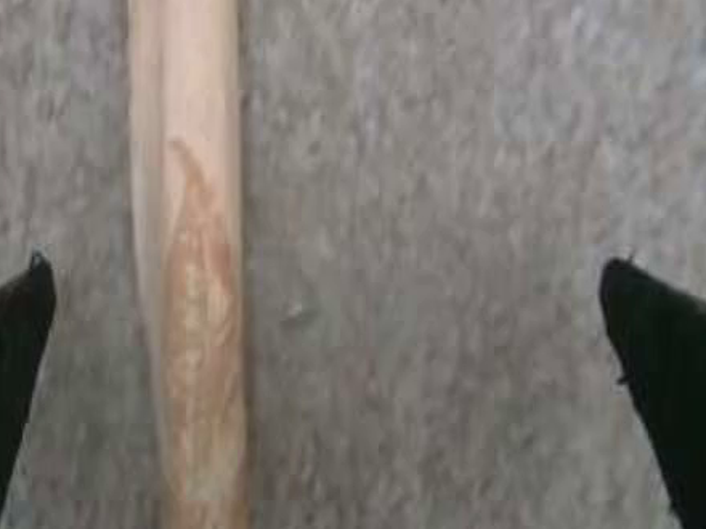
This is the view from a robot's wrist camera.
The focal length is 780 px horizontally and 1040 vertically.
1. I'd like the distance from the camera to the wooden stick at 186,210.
116 millimeters.
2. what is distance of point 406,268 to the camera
129 millimeters.
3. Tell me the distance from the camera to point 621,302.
123 millimeters.
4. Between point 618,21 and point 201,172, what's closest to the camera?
Point 201,172.
